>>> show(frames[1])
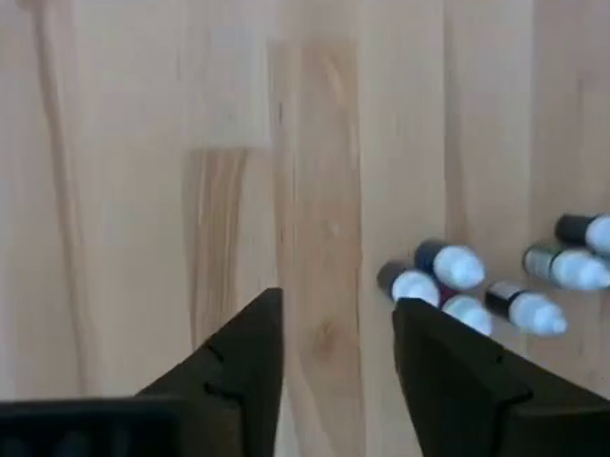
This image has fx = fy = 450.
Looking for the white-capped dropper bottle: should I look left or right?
Right.

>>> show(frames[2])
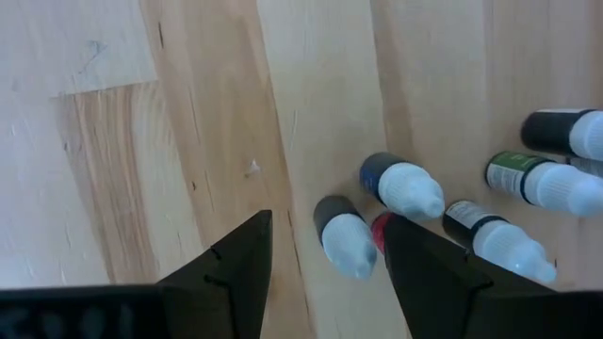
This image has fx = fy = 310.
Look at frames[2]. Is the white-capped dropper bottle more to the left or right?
Right.

